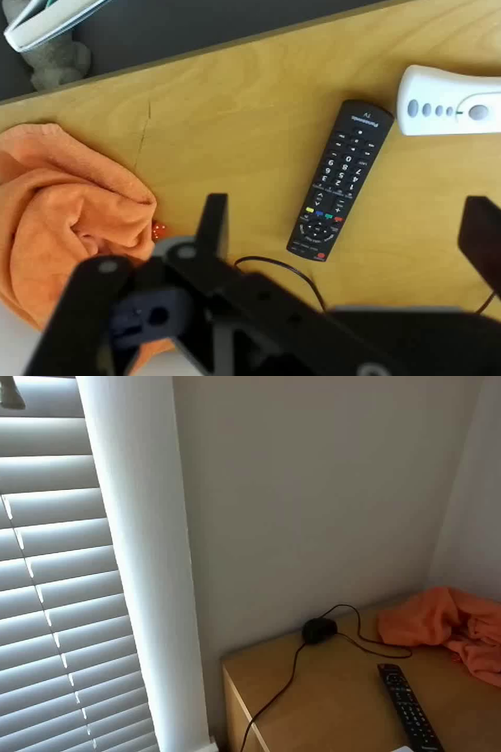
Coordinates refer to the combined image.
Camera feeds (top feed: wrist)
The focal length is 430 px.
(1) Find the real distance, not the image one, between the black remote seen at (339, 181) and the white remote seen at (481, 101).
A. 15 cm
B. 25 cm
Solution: A.
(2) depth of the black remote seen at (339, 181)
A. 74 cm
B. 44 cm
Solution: B.
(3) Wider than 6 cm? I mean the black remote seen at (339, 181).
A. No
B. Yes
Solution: A.
